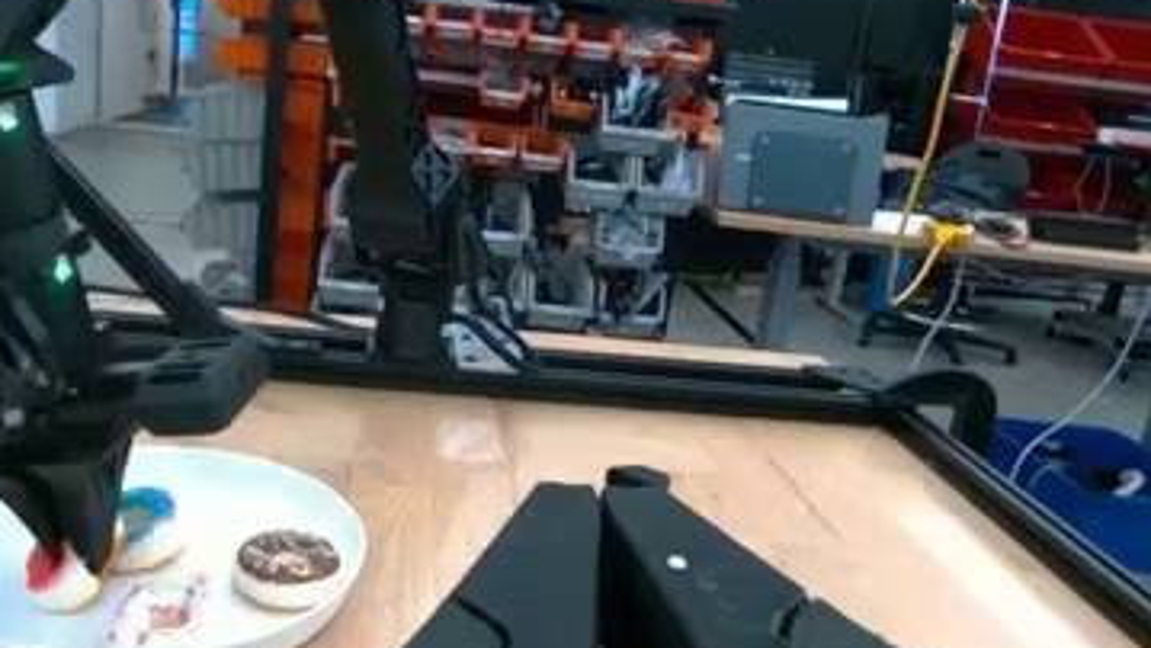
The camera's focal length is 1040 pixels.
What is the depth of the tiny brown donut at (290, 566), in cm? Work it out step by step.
Physical size ≈ 4.4 cm
Edges: (238, 569), (341, 569)
Size in pixels = 341 - 238 = 103 px
Distance from the camera = focal length × physical size / size in pixels = 1040 × 4.4 / 103 = 44.4 cm
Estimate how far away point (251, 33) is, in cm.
266.7
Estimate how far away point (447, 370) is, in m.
0.76
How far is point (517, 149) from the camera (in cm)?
237.9
